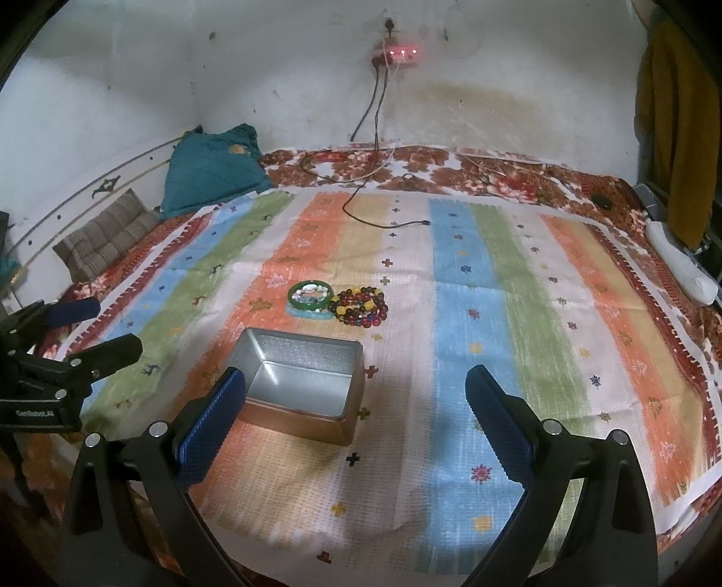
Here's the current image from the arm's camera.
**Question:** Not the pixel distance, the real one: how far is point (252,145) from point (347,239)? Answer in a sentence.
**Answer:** The distance separating point (252,145) and point (347,239) is roughly 858 millimeters.

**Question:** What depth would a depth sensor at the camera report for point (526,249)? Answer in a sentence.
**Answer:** Looking through the camera, point (526,249) is about 530 millimeters away.

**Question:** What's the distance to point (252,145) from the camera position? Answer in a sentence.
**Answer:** From where the picture was taken, point (252,145) is about 1045 millimeters away.

